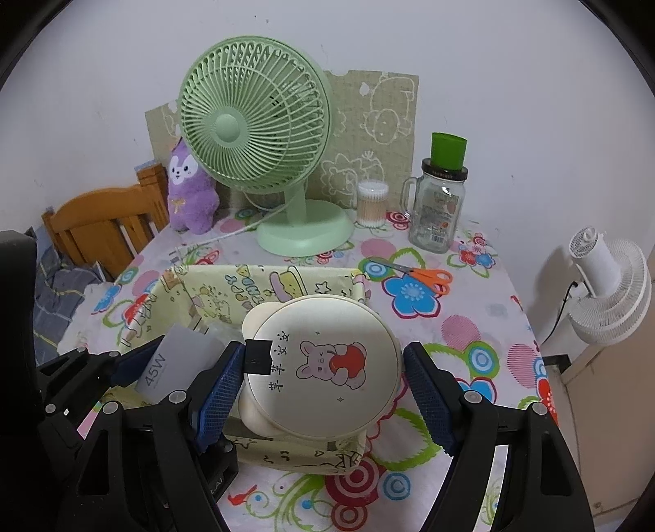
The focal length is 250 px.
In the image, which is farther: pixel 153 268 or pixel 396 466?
pixel 153 268

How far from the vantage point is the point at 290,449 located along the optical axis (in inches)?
4.28

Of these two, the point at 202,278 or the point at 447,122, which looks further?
the point at 447,122

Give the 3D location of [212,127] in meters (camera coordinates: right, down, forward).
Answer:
(-0.131, -0.178, 0.231)

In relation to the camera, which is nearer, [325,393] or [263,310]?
[325,393]

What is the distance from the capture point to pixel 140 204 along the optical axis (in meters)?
0.517

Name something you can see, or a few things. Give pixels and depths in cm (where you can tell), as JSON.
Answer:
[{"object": "purple plush", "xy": [190, 189], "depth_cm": 41.6}, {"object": "green desk fan", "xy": [253, 127], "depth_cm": 22.5}, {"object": "round cream case", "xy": [323, 368], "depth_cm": 10.7}, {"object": "glass jar", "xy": [438, 205]}]

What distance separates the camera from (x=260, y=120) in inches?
8.64

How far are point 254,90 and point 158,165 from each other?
0.423 meters

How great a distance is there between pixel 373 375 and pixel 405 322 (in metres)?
0.196

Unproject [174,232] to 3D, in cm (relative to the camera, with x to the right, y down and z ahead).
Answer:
(-34.0, -10.9, 48.6)

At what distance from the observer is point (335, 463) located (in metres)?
0.104

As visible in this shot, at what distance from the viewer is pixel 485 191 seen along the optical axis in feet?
1.415

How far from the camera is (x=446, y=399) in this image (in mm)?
71

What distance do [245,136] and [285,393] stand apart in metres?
0.257

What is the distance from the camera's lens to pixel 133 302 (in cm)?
32.9

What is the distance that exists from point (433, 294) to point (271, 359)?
0.882 ft

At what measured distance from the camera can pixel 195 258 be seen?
406 millimetres
